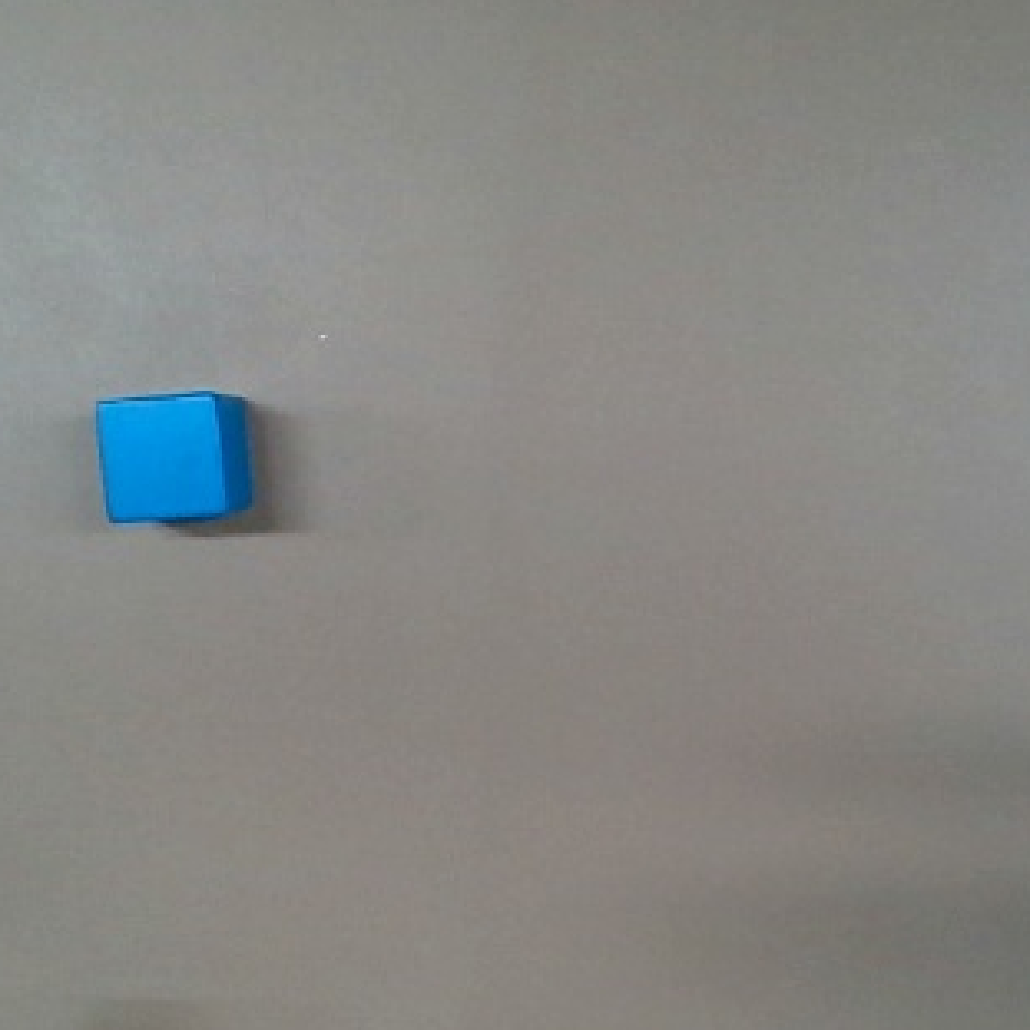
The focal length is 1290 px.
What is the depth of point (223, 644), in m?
0.57
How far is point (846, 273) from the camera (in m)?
0.54
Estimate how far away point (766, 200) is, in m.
0.54
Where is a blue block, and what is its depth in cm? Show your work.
Position in the image: (173, 452)
Edges: (169, 394), (181, 522)
Size in the image = √((181 − 169)² + (522 − 394)²) = 129 px
Real size ≈ 5.0 cm
Distance from the camera = focal length × real size ÷ size in the image = 1290 × 5.0 ÷ 129 = 50.0 cm
